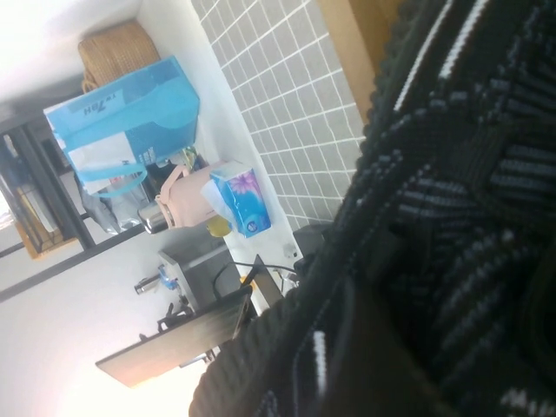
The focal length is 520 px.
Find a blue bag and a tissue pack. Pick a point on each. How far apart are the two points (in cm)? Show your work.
Blue bag: at (122, 112), depth ≈ 110.0 cm
Tissue pack: at (239, 196), depth ≈ 103.0 cm
Difference across the image ≈ 30.7 cm
Depth difference = 110.0 - 103.0 = 7.0 cm
Total distance = sqrt(difference across the image^2 + depth difference^2) = sqrt(30.7^2 + 7.0^2) = 31.5 cm
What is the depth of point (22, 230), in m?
1.725
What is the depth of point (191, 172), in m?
1.206
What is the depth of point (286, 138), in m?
0.780
